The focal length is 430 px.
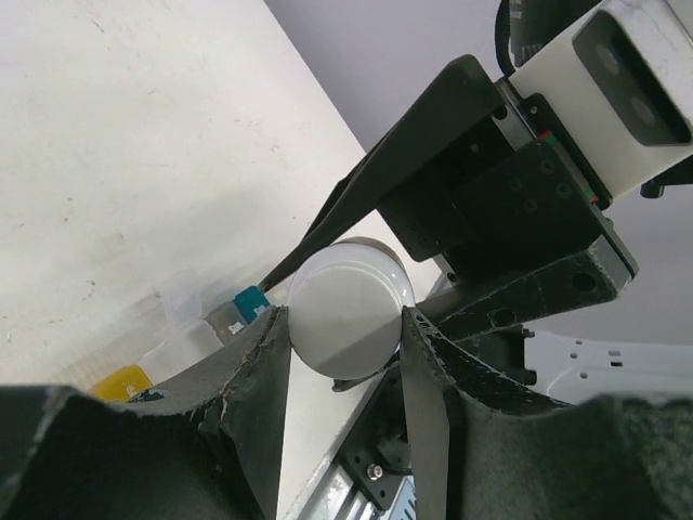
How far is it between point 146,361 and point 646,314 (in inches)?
25.04

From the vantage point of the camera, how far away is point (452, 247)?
0.666 ft

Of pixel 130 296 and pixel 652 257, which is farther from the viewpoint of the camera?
pixel 652 257

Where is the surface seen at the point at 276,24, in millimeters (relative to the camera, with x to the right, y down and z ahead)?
(-98, -334, 587)

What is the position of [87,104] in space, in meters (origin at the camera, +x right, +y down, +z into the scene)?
(-0.204, -0.125, 0.329)

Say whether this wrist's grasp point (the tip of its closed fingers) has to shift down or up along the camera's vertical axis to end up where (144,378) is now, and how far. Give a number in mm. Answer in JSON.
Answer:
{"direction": "down", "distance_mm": 51}

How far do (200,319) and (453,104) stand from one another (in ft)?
0.82

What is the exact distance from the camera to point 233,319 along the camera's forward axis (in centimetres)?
31.7

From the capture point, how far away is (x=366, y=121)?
25.16 inches

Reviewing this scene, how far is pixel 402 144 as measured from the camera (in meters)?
0.16

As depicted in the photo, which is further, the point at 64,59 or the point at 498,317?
the point at 64,59

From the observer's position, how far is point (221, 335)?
0.31m

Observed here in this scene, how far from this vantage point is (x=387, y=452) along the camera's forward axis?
0.39m

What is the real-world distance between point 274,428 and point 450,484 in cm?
4.8

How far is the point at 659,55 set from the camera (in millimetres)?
102

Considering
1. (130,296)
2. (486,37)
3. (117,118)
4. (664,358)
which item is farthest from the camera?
(486,37)

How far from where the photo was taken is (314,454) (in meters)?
0.34

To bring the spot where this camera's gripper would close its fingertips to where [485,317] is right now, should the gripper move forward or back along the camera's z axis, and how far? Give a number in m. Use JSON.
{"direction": "forward", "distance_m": 0.019}

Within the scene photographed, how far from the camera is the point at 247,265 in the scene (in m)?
0.38

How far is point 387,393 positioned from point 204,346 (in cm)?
19.3

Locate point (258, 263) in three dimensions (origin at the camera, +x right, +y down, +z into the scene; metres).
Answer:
(-0.081, 0.000, 0.387)

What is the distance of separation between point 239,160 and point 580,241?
346 mm

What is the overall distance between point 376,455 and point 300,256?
0.912ft

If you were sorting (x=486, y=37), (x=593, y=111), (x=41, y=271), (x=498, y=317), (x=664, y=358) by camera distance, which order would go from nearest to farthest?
(x=593, y=111) < (x=498, y=317) < (x=41, y=271) < (x=664, y=358) < (x=486, y=37)

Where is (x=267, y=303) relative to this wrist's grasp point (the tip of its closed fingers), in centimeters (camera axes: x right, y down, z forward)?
(-6.4, 1.4, 19.7)

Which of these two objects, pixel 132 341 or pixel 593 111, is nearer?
pixel 593 111

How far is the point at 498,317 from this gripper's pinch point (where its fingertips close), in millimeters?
62
